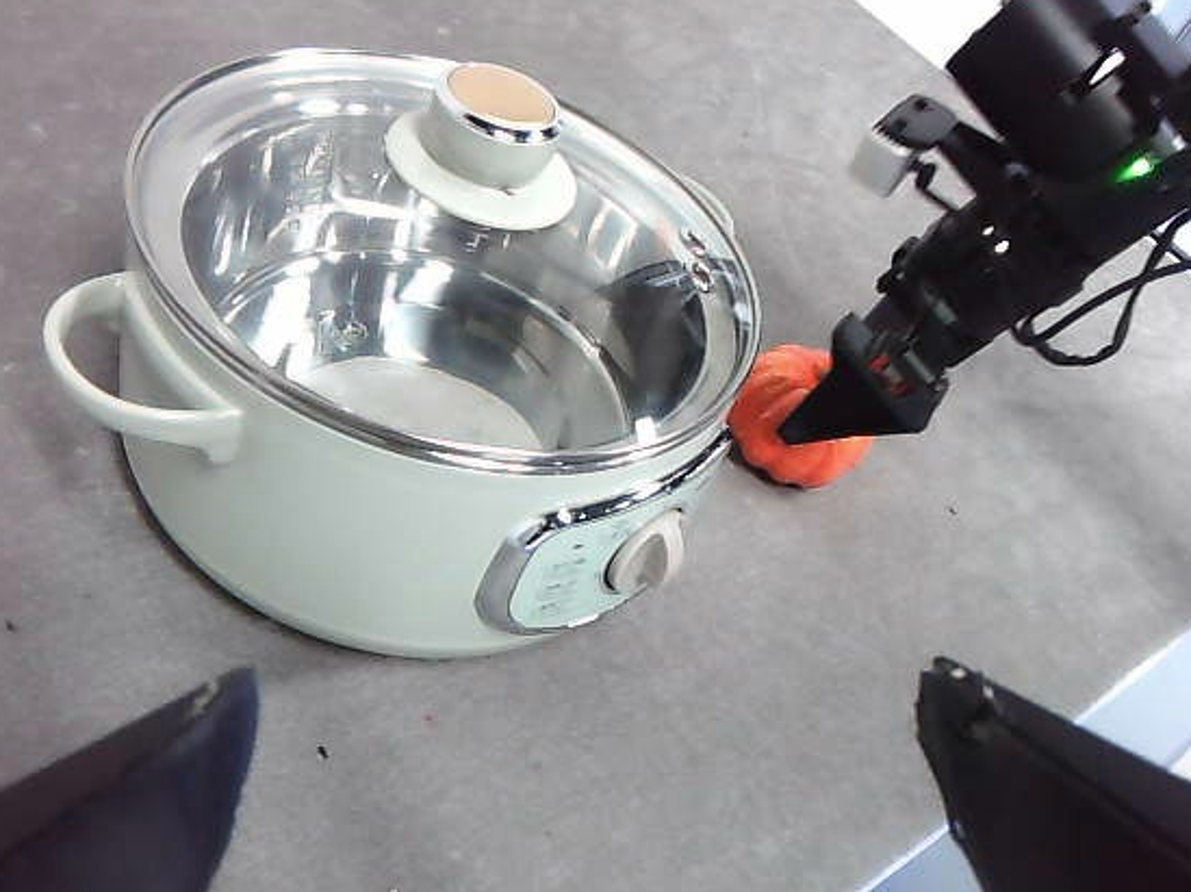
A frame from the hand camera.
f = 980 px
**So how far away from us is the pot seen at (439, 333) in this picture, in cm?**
50.8 centimetres

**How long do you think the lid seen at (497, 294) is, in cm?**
23.7 centimetres

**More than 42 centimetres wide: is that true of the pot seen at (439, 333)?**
No

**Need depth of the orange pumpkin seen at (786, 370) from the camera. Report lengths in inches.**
21.0 inches

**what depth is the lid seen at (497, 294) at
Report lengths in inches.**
19.5 inches

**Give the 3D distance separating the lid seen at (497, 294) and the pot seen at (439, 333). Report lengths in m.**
0.038 metres

